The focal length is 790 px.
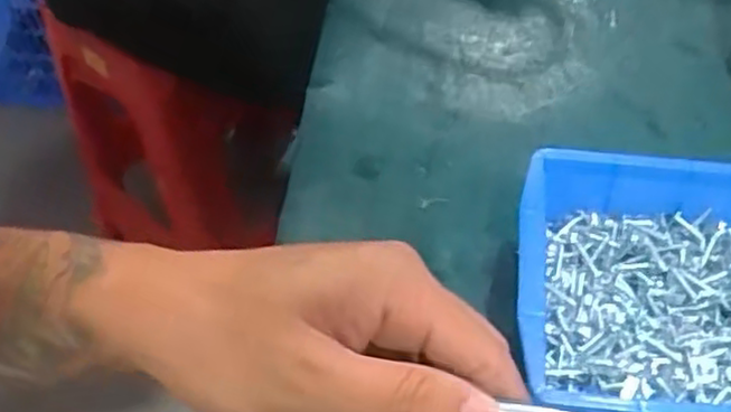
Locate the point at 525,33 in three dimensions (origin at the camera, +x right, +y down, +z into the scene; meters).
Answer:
(0.109, -0.117, 0.529)

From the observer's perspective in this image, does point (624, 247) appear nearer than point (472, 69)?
Yes

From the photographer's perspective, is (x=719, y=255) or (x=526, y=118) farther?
(x=526, y=118)

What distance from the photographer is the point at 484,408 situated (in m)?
0.246

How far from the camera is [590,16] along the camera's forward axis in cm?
54.7

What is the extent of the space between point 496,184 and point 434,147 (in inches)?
1.93

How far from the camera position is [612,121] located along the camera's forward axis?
496 millimetres

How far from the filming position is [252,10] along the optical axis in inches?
28.14

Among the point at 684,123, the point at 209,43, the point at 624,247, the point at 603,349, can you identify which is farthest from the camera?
the point at 209,43

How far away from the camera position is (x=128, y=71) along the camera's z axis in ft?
3.085

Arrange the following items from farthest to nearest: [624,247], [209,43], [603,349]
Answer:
[209,43] → [624,247] → [603,349]

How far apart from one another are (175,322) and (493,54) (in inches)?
12.84

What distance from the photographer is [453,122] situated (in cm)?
49.3

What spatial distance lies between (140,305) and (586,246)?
22.2 cm

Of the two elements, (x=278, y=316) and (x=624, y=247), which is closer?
(x=278, y=316)

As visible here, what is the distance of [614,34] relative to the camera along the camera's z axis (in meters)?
0.537

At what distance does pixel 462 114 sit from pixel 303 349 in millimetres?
283

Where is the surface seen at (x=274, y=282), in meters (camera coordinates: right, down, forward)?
(-0.029, 0.025, 0.260)

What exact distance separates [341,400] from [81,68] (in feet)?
2.835

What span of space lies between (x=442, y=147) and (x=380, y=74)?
0.229ft

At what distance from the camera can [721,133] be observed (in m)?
0.478

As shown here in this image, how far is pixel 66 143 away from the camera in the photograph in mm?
1348

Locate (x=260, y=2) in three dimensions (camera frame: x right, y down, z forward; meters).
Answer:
(-0.092, -0.180, 0.704)
